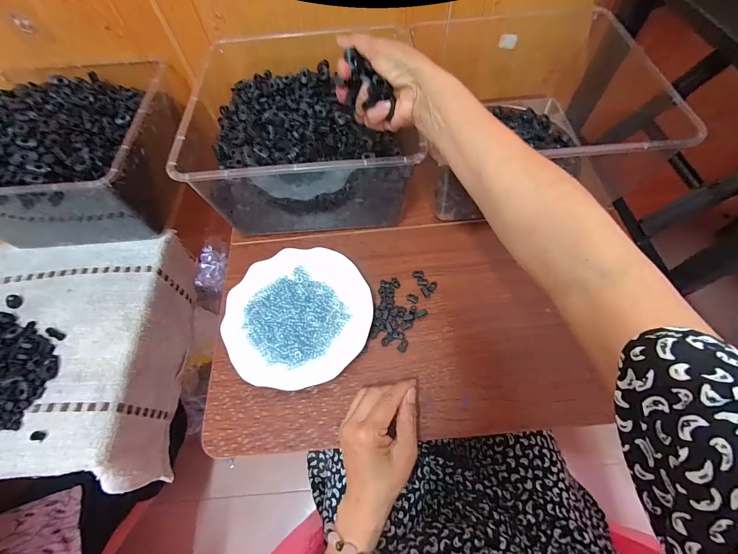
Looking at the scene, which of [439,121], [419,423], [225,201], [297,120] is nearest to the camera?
[439,121]

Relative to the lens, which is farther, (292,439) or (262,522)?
(262,522)

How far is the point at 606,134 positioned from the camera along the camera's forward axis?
54.6 cm

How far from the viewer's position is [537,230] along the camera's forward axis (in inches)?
10.27

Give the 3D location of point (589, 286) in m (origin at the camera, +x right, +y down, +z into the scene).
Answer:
(0.158, 0.007, 0.233)

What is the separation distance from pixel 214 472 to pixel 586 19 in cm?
116.8

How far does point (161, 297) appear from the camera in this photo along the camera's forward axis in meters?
0.510

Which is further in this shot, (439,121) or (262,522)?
(262,522)

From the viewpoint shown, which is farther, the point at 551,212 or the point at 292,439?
the point at 292,439

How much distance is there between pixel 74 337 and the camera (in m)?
0.448

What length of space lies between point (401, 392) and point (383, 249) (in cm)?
20.7

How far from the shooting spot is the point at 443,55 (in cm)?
56.5

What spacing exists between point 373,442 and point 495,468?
9.73 inches

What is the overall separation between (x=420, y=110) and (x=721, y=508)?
0.335 metres

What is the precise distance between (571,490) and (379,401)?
31.2 centimetres

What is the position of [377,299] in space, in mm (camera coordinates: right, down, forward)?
(11, 30, 433)

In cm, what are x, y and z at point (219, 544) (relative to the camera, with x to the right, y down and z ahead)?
(-33.2, 59.5, 72.2)

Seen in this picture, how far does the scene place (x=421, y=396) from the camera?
1.241 ft

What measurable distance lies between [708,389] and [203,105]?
0.754 metres

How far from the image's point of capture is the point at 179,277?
0.561m

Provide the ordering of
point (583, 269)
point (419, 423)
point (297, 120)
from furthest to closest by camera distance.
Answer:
point (297, 120) > point (419, 423) > point (583, 269)

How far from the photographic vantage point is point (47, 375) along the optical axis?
0.423 meters

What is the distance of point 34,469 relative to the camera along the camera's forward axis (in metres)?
0.376
